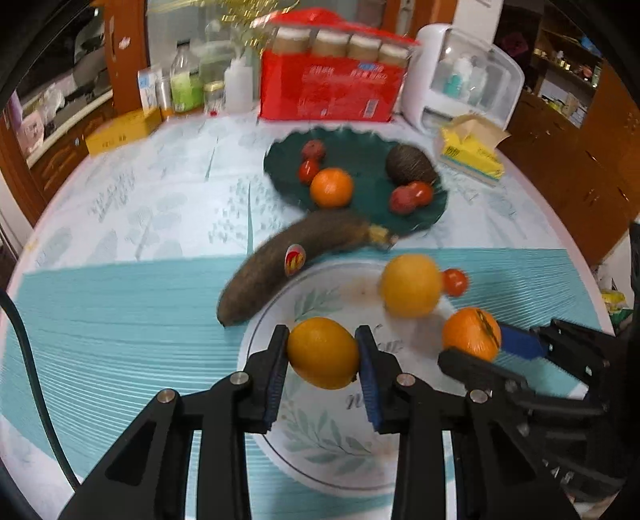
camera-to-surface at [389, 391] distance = 0.074 metres.
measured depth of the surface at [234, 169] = 0.301 metres.
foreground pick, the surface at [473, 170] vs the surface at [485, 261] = The surface at [485, 261].
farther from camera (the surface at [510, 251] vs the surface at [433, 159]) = The surface at [433, 159].
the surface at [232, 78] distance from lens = 0.365 metres.
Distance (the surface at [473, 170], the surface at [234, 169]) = 0.412 metres.
